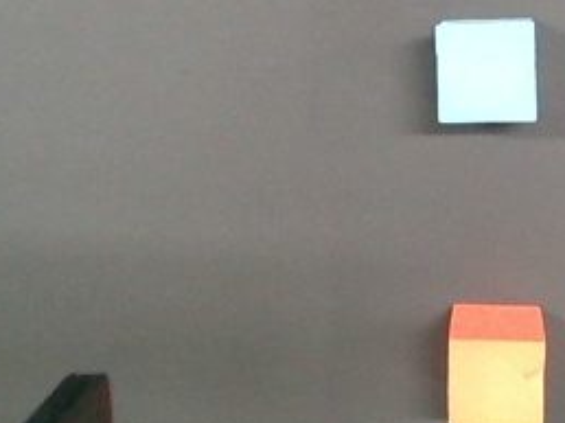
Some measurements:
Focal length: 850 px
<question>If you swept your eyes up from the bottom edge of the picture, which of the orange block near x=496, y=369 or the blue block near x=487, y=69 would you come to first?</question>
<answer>The orange block.</answer>
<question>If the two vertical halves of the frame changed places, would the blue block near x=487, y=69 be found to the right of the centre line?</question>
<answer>No.</answer>
